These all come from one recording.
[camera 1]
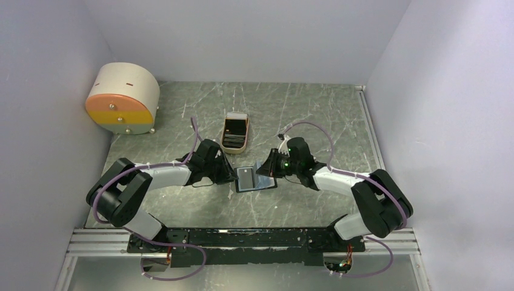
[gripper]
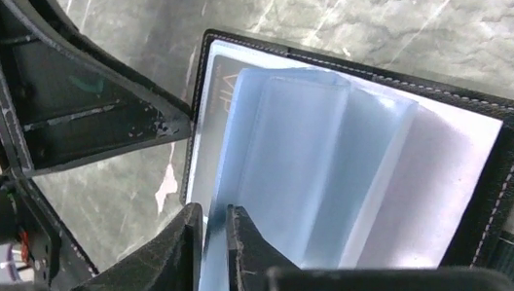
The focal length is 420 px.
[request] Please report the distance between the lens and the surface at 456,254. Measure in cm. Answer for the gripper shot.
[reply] 14.9 cm
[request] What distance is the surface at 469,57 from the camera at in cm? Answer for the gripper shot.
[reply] 14.6 cm
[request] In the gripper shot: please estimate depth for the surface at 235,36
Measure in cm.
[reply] 21.2 cm
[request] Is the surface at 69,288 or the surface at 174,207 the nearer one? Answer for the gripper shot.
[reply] The surface at 174,207
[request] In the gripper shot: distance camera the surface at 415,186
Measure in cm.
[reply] 16.1 cm
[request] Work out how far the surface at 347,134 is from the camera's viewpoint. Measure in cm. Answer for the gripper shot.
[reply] 16.3 cm
